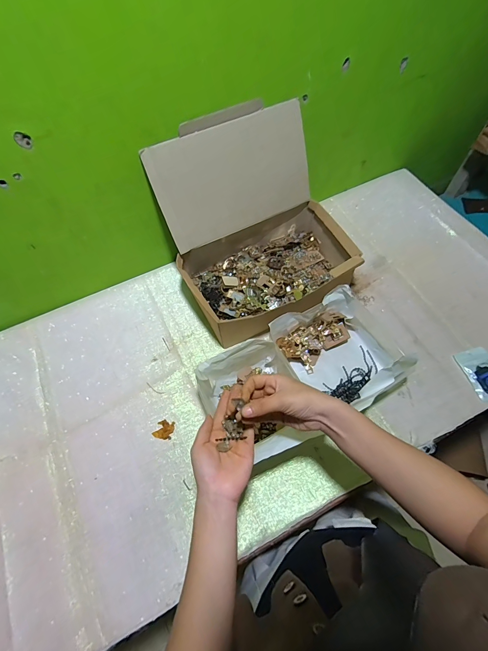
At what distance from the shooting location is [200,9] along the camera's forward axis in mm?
416

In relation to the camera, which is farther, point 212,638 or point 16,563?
point 16,563

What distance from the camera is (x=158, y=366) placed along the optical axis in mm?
626

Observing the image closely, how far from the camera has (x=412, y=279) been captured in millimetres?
690

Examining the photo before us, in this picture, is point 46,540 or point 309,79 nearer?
point 46,540

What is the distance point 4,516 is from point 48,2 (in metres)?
0.73

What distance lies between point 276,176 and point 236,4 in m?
0.25

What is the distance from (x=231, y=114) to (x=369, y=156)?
1.328ft

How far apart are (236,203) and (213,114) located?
16.0 centimetres

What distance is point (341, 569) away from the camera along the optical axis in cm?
31.3

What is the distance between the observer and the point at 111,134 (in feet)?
1.61

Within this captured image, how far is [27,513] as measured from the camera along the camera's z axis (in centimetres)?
50.7

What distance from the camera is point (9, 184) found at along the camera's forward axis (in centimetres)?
47.0

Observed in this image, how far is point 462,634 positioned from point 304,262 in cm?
62.9

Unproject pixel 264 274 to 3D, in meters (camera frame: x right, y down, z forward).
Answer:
(0.043, -0.108, 0.660)

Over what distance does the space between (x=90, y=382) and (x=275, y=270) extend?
0.45 m

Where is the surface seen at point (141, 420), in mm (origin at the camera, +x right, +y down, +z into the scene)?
(-192, 178, 576)

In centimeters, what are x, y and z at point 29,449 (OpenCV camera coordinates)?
(-38.7, 22.3, 55.6)

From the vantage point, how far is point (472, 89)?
77.1 centimetres

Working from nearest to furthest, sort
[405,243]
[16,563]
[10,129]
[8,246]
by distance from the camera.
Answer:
[10,129]
[16,563]
[8,246]
[405,243]

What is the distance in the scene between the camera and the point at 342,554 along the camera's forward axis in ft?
1.12

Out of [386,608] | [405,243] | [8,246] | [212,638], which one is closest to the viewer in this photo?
[386,608]

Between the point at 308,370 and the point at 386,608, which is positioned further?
the point at 308,370
